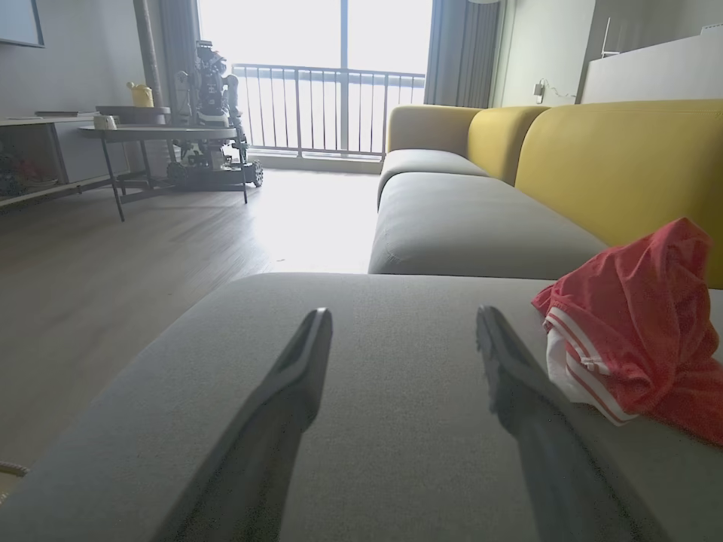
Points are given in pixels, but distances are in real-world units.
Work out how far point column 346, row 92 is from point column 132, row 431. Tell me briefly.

They're about 4118 millimetres apart.

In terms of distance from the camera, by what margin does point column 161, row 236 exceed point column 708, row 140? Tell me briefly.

It's 1279 millimetres farther away.

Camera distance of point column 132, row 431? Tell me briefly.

I'd say 296 millimetres.

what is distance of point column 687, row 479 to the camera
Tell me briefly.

Somewhere near 228 millimetres.

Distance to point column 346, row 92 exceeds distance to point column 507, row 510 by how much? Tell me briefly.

Around 3692 millimetres deeper.

